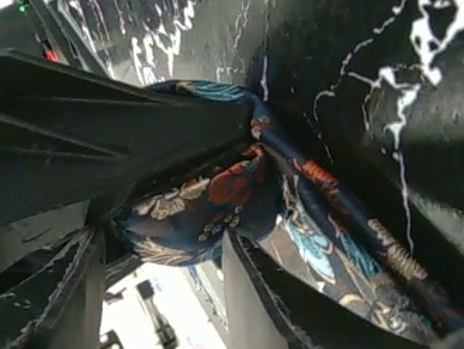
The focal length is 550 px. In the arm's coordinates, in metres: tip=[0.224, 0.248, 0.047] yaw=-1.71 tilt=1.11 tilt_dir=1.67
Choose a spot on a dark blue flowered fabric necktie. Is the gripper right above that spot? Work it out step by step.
Dark blue flowered fabric necktie: at (272, 186)
Where the gripper would land: (163, 235)
Error right in the picture ≈ 0.002 m
Error up in the picture ≈ 0.002 m
Picture right, in the arm's axes = (cos(yaw), sin(yaw)) = (cos(-1.71), sin(-1.71)) = (-0.139, -0.990)
Picture up, in the arm's axes = (-sin(yaw), cos(yaw)) = (0.990, -0.139)
Move = error right × picture right + error up × picture up = 0.002 × (-0.139, -0.990) + 0.002 × (0.990, -0.139) = (0.002, -0.002) m
Target = tip + move = (0.224, 0.248) + (0.002, -0.002) = (0.226, 0.246) m
Distance to move = √(0.002² + (-0.002)²) = 0.003 m
Lined up (within 0.02 m)? 0.003 < 0.02, so yes
